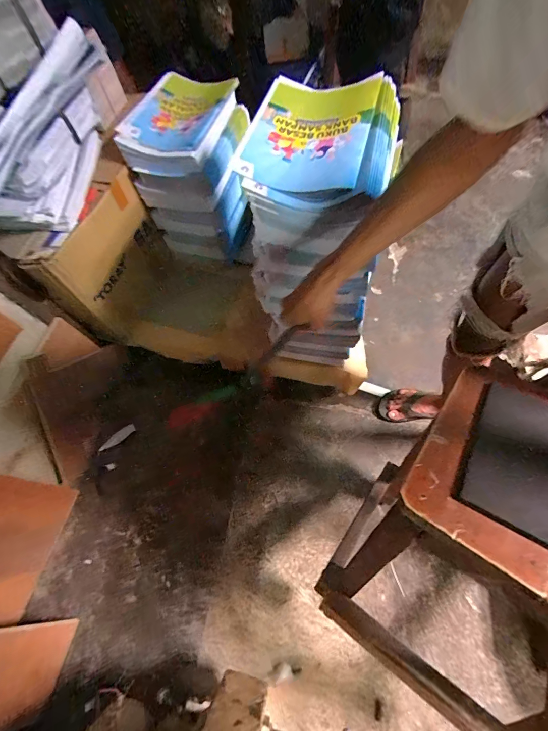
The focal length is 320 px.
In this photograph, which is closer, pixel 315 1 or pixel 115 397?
pixel 315 1

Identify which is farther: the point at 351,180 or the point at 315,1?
the point at 315,1

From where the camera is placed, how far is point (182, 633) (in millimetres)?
879

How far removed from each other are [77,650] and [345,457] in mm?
930

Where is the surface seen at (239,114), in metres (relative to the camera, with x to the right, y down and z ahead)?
(-0.108, -0.791, 1.017)

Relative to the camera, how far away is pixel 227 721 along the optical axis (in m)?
0.563

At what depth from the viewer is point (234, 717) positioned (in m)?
0.576

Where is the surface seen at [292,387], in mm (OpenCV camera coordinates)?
(63, 75, 1107)

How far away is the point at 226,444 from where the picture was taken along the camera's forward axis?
3.541 ft

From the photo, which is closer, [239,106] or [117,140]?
[117,140]

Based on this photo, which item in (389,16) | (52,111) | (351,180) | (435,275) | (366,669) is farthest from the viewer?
(435,275)

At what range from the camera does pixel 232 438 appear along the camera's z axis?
1.088 m

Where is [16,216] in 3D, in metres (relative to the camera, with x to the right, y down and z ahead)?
(-0.598, -0.347, 0.749)

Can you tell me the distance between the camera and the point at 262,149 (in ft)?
1.974

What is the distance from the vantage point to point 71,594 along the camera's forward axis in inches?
37.03

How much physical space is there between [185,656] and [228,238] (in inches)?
50.99

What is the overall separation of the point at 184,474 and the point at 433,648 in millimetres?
808

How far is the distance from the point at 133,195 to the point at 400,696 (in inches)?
61.16

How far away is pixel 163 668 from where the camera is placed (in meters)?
0.850

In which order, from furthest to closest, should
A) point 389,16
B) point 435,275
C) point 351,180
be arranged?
point 435,275, point 389,16, point 351,180

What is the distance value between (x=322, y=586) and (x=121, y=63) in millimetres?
1489

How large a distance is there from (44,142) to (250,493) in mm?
1064

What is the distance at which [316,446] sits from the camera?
108.8 cm
